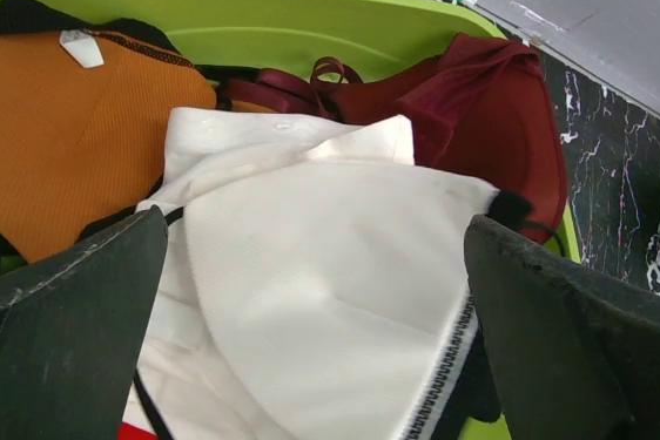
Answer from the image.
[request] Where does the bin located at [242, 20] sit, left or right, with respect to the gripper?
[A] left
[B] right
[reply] A
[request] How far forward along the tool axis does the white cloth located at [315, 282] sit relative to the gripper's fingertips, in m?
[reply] 0.021 meters.
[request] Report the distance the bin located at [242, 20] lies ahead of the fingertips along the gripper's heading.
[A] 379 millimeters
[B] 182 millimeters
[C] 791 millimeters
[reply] B
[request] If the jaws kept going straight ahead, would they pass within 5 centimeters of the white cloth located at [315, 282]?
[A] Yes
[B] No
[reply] B
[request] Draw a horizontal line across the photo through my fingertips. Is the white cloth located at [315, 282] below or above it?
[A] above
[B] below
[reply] B
